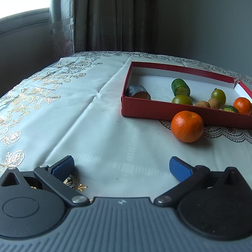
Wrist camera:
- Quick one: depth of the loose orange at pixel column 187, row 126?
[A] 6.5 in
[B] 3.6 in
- A
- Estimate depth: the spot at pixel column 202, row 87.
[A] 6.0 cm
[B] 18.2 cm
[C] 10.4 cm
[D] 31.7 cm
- D
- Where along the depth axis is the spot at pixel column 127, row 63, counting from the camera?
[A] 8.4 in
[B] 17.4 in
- B
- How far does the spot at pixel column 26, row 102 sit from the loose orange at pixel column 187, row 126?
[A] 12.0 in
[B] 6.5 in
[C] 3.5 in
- A
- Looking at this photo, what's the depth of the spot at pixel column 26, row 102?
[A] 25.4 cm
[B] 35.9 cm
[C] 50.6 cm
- A
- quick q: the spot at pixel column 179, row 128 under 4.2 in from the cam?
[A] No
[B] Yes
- A
